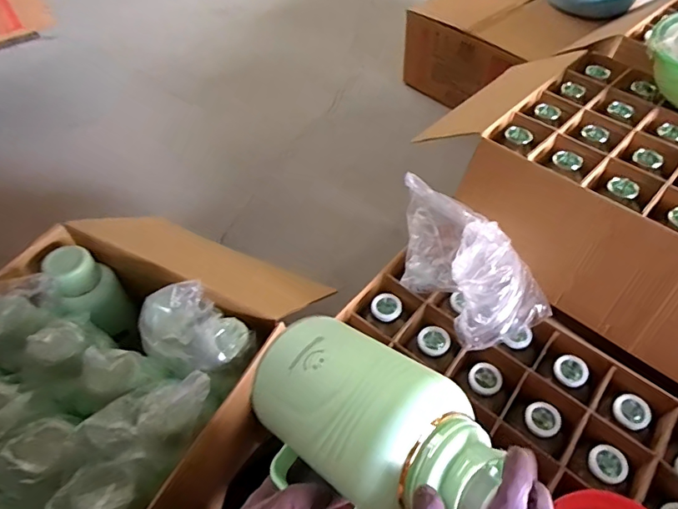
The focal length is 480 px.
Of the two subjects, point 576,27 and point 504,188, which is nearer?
point 504,188

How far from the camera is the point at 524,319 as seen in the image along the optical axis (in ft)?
2.771

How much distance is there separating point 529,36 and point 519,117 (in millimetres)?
679

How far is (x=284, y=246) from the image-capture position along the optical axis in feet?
4.929

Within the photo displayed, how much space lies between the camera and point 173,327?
83.4 cm

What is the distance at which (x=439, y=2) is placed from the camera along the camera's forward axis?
155.4 centimetres

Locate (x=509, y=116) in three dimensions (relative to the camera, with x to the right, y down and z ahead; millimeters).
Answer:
(359, -290, 982)

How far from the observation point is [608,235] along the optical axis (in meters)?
0.836

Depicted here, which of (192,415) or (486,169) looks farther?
(486,169)

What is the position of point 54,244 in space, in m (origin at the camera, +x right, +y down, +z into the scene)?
(-0.526, -0.019, 0.945)

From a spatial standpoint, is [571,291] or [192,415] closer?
[192,415]

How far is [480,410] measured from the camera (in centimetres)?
83.3

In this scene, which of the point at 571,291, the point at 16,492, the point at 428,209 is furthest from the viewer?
the point at 428,209

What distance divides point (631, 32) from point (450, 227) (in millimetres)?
770

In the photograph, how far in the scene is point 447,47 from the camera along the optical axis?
4.775 feet

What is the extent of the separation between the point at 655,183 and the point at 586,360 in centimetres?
34.7

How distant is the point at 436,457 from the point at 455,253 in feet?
2.067

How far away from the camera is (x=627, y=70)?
1060 mm

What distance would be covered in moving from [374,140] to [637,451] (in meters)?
1.118

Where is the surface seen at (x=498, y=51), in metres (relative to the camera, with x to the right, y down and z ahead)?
(0.464, -0.590, 1.358)

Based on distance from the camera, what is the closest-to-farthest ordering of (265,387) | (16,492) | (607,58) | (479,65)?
1. (265,387)
2. (16,492)
3. (607,58)
4. (479,65)

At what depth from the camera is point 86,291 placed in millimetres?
944

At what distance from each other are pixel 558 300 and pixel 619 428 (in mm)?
245
